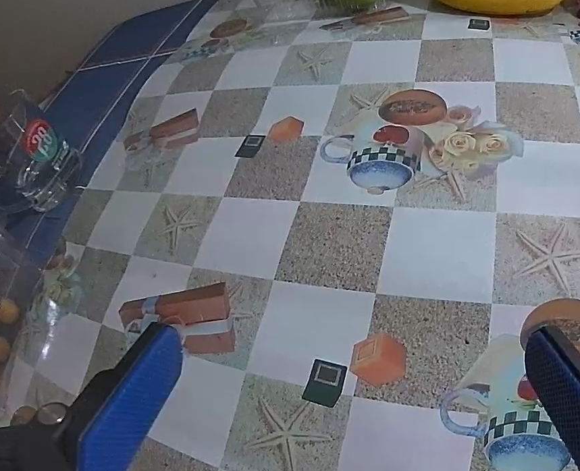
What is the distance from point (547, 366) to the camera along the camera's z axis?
86 millimetres

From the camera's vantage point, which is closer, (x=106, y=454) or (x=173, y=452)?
(x=106, y=454)

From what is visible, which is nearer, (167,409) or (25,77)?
(167,409)

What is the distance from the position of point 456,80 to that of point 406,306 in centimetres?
18.9

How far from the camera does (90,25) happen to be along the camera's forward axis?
2.215 ft

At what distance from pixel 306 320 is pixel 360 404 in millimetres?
59

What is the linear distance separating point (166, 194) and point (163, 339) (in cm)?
25.3

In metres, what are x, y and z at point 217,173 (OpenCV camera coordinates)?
(-0.060, -0.050, 0.331)

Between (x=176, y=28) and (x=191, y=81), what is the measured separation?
0.191 m

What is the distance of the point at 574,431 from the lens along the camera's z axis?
6.9 centimetres

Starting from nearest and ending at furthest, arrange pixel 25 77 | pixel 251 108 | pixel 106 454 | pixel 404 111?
1. pixel 106 454
2. pixel 404 111
3. pixel 251 108
4. pixel 25 77

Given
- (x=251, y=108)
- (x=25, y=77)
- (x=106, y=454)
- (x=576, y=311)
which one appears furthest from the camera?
(x=25, y=77)

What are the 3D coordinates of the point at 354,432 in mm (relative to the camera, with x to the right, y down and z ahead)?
(30, 102, 195)

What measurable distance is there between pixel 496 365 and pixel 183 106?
0.359m

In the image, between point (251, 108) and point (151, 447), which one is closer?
point (151, 447)

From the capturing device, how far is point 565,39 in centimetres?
27.7

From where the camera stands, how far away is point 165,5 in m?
0.602

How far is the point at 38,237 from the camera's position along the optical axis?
383 millimetres

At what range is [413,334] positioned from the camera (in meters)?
0.212

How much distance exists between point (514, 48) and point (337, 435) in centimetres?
32.3

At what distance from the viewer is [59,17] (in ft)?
2.209

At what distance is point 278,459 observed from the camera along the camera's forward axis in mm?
201

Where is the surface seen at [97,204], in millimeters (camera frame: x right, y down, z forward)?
(-186, -26, 369)
